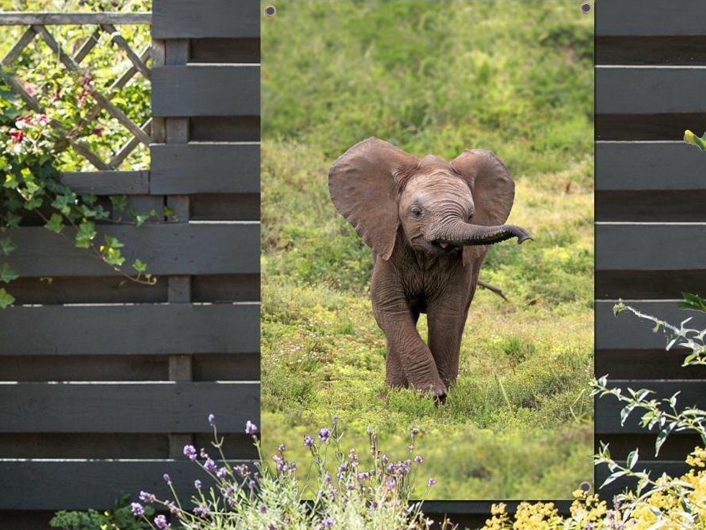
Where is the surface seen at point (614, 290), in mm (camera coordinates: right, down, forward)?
(1059, 104, 9101)

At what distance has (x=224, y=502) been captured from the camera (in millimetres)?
8862

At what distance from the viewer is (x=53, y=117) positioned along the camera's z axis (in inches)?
359

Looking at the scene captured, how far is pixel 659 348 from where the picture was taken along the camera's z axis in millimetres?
9033

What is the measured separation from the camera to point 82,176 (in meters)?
9.09

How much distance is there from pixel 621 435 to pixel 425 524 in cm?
100

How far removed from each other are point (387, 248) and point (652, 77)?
4.16 ft

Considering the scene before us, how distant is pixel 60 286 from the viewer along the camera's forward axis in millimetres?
9235

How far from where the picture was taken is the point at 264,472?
790 cm

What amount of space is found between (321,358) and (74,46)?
9.36ft

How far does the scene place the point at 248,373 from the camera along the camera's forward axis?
9.13m

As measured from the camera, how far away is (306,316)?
9.00 metres

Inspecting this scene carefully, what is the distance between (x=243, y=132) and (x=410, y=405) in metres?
1.30

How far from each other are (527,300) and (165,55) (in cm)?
177

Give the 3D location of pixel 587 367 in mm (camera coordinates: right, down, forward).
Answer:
(936, 408, 8966)

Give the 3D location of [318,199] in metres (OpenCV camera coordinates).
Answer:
(-0.14, -0.26, 9.01)

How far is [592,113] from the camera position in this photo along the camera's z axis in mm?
8950

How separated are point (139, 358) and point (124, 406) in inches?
8.9
